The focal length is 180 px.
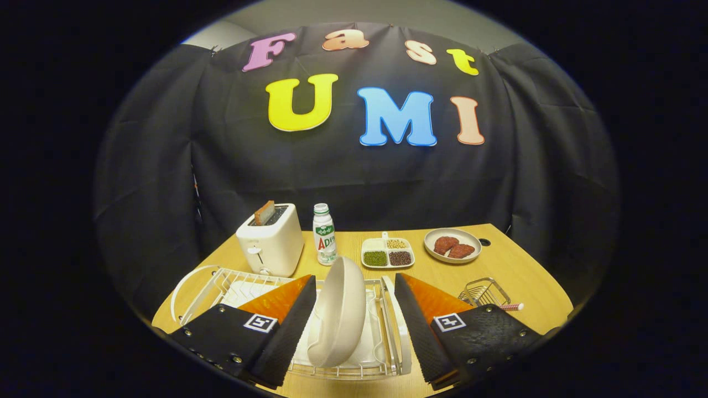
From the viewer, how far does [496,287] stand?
12.32 inches

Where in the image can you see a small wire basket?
[482,291]

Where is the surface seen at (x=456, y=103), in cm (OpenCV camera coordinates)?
(50.4, -61.0, 68.5)

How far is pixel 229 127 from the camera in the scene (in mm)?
594

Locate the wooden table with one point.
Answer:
[525, 271]

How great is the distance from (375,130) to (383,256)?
1.862 feet

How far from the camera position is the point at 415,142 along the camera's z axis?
28.94 inches

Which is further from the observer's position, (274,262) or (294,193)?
(294,193)

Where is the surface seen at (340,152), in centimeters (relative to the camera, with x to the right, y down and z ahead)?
(-7.5, -25.5, 71.3)

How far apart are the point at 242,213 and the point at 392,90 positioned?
0.952 metres

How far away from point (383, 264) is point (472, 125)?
890 millimetres

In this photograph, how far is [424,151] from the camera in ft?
2.451

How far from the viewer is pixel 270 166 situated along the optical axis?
687 mm

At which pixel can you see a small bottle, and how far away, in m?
(324,235), 0.433 m

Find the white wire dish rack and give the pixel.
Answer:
(213, 284)

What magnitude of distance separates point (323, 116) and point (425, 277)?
29.79 inches

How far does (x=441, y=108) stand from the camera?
0.692m

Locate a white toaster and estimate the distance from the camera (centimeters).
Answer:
(271, 247), 36.2 centimeters

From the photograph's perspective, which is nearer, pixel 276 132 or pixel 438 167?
pixel 276 132

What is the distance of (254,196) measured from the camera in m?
0.716

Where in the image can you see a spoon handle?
[512, 307]

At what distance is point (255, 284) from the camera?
364mm

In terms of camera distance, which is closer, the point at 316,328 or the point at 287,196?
the point at 316,328
